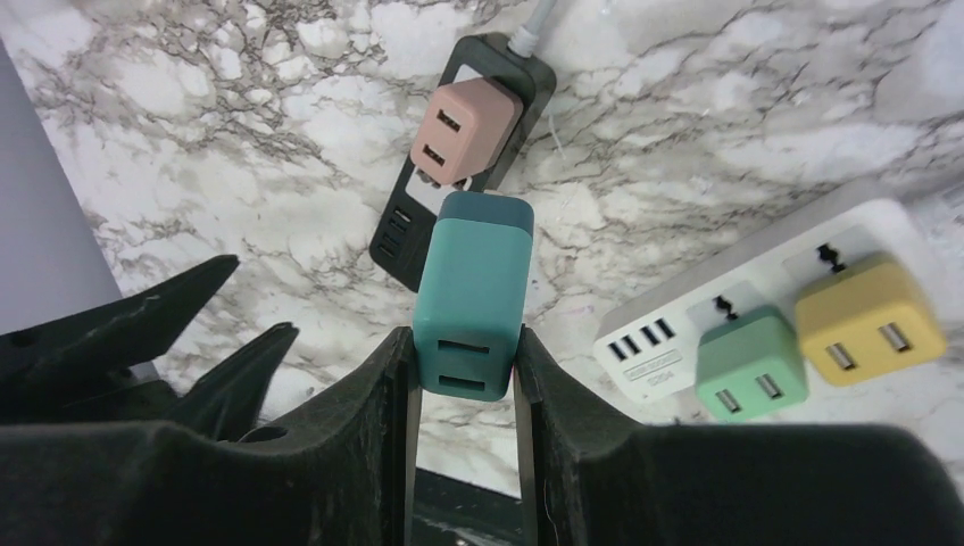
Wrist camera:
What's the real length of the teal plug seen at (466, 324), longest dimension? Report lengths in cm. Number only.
5.5

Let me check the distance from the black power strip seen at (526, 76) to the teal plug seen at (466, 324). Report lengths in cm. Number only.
16.4

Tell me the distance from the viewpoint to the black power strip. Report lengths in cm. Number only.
23.6

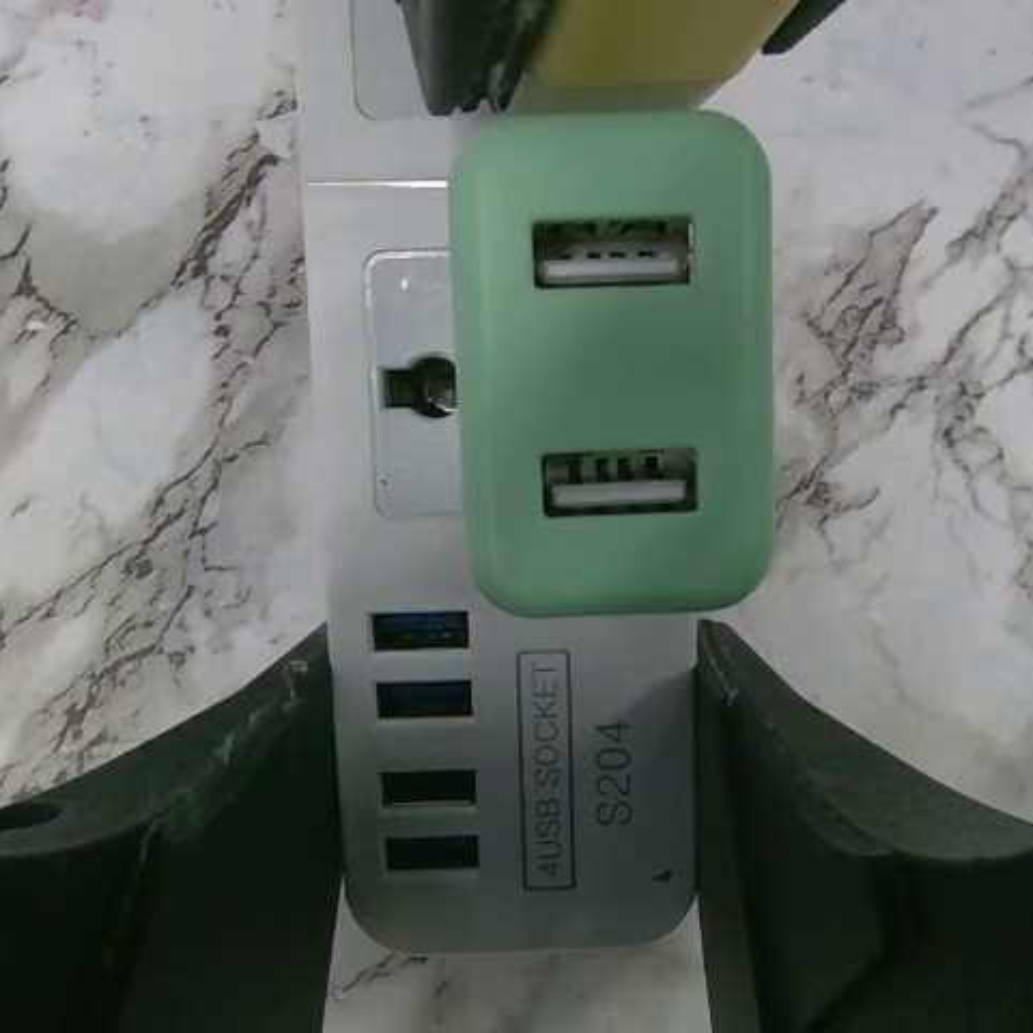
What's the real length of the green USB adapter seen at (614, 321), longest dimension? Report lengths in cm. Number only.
4.5

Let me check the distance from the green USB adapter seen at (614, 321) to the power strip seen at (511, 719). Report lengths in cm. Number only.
6.1

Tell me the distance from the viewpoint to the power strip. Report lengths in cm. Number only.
12.3

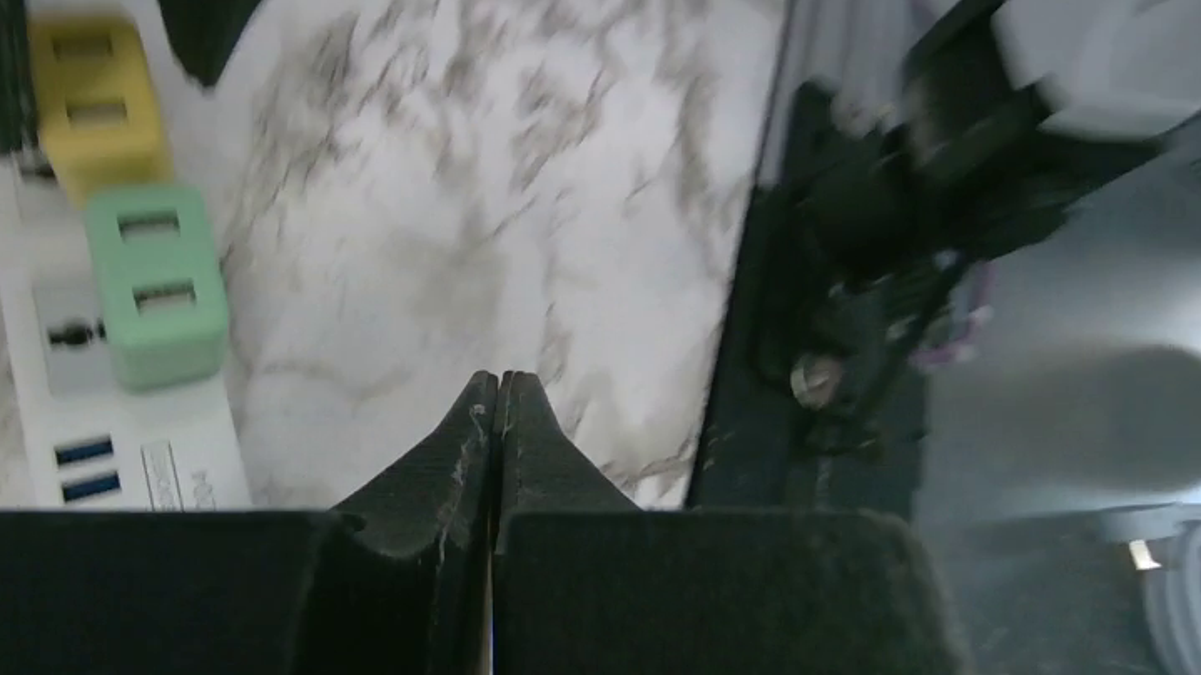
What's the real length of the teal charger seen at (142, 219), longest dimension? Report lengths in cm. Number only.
5.1

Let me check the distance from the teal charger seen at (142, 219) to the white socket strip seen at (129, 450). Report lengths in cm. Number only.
6.5

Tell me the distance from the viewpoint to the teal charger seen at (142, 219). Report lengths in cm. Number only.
16.8

